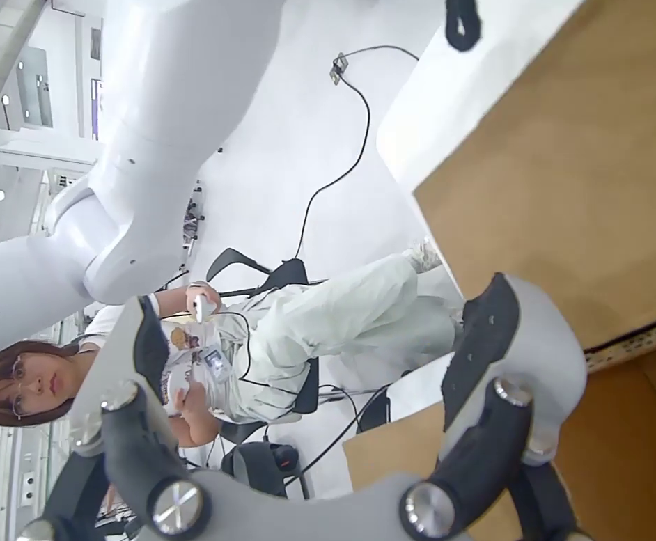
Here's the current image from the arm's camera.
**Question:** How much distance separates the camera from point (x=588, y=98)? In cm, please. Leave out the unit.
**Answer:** 12.9

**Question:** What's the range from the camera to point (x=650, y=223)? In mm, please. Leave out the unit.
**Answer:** 112

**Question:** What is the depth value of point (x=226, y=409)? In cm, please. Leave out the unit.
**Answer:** 90.0

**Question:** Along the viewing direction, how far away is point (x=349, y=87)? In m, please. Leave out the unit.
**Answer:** 1.638

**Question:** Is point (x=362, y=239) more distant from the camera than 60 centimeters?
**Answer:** Yes.

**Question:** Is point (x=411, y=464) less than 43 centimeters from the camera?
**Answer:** Yes.

